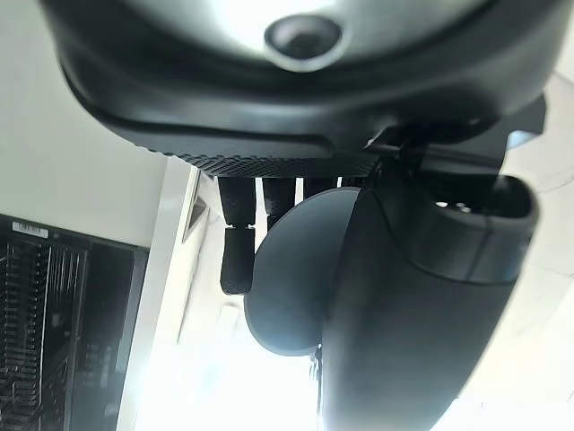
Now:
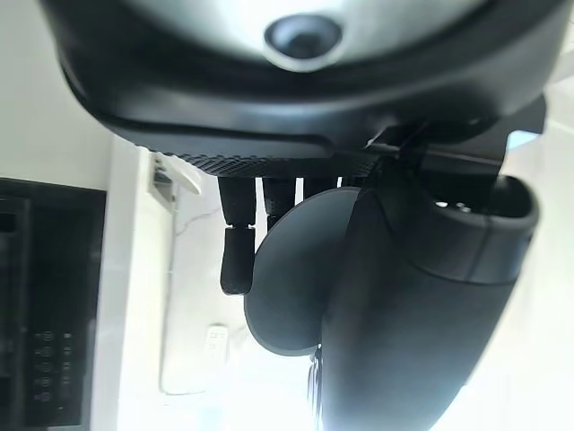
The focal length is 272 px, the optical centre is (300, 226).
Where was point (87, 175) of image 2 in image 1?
[135, 234]
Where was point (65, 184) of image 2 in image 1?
[116, 239]
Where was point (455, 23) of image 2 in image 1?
on the gripper
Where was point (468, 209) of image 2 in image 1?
on the gripper
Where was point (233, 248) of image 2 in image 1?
on the gripper
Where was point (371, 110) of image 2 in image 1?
on the gripper
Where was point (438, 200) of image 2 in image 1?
on the gripper
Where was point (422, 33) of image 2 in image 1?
on the gripper
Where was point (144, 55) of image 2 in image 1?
on the gripper
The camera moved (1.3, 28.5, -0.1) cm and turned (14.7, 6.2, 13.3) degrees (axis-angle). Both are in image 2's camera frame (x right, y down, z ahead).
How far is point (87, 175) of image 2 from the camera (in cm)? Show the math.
In image 1: (135, 234)
Lens distortion: small
With the camera's turn undone = (135, 234) rotated by (-14.7, -6.2, -13.3) degrees = (95, 357)
Disparity in y = 357 - 175 = 182 px
Pixels from centre = 357 - 226 = 131 px
Depth = (focal length * move down - pixels from centre * move ahead) / disparity = (272 * 28.5 - 131 * (-0.1)) / 182 = (7752 - (-13.1)) / 182 = 7765.1 / 182 = 42.7 cm
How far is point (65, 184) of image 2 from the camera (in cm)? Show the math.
In image 1: (116, 239)
Lens distortion: small
With the camera's turn undone = (116, 239) rotated by (-14.7, -6.2, -13.3) degrees = (72, 369)
Disparity in y = 369 - 184 = 185 px
Pixels from centre = 369 - 226 = 143 px
Depth = (focal length * move down - pixels from centre * move ahead) / disparity = (272 * 28.5 - 143 * (-0.1)) / 185 = (7752 - (-14.3)) / 185 = 7766.3 / 185 = 42.0 cm
